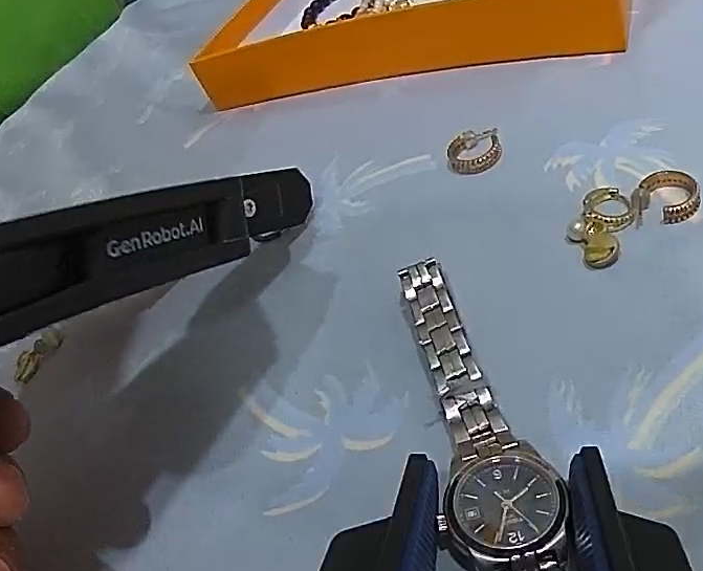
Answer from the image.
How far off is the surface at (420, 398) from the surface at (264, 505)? 4.6cm.
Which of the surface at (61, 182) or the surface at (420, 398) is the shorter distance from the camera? The surface at (420, 398).
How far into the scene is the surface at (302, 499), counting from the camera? 14.7cm.
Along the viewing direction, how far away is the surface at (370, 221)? 20.7cm.
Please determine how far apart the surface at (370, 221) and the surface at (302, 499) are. 9.4cm.
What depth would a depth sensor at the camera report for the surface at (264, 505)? 15.0cm.
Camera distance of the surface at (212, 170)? 28.0cm.
